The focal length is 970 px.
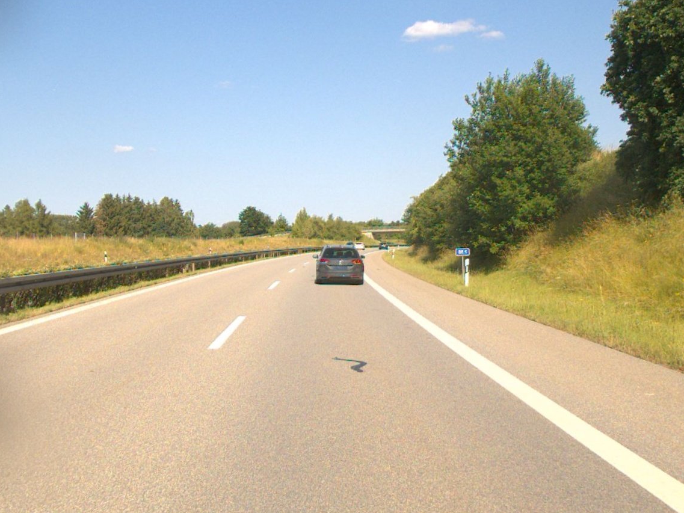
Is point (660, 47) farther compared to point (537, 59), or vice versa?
point (537, 59)

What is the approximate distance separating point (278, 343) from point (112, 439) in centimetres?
725

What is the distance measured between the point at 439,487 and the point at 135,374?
568cm

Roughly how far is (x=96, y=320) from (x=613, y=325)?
931 centimetres

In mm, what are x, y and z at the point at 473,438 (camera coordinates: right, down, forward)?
(1035, 1366, 7711)

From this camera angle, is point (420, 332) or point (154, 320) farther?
point (154, 320)

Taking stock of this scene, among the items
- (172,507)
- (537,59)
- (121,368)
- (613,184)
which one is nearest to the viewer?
(172,507)

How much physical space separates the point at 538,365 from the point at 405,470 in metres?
6.00

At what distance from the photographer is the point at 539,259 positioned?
36609 mm

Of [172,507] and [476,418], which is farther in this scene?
[476,418]

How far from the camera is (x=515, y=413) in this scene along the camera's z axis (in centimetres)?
882

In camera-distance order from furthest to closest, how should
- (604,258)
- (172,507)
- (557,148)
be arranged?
(557,148), (604,258), (172,507)

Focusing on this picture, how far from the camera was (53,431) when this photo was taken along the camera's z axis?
7695mm

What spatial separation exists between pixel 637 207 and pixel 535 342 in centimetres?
2033

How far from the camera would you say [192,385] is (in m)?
10.2

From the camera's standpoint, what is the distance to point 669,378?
11204mm

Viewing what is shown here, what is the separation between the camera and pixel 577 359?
42.6ft

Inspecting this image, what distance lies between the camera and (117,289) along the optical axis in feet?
92.3

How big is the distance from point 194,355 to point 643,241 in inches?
800

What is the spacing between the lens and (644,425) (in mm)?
8239

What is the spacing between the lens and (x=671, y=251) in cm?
2654

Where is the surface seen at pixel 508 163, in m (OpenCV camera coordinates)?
(7.78, -4.17, 45.52)

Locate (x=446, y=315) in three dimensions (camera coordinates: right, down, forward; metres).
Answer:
(2.19, 1.18, 20.54)
